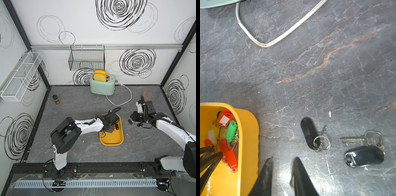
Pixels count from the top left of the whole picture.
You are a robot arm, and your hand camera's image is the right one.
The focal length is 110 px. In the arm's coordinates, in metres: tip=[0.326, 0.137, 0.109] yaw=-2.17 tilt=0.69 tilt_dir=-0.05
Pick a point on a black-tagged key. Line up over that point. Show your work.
Black-tagged key: pixel (309, 132)
Where the gripper would land: (306, 136)
Offset right in the picture ≈ 0.004 m
Offset up in the picture ≈ 0.006 m
Picture right, in the arm's axes = (cos(yaw), sin(yaw)) = (cos(-2.17), sin(-2.17)) = (-0.564, -0.826)
Picture up, in the arm's axes = (-sin(yaw), cos(yaw)) = (0.826, -0.564)
Move = offset right × picture right + offset up × picture up = 0.004 × (-0.564, -0.826) + 0.006 × (0.826, -0.564) = (0.003, -0.007) m
Goal = tip + move = (0.326, 0.137) + (0.003, -0.007) = (0.329, 0.130) m
Length of the move = √(0.003² + (-0.007)²) = 0.008 m
Lined up before moving (within 0.02 m)? 0.008 < 0.02, so yes
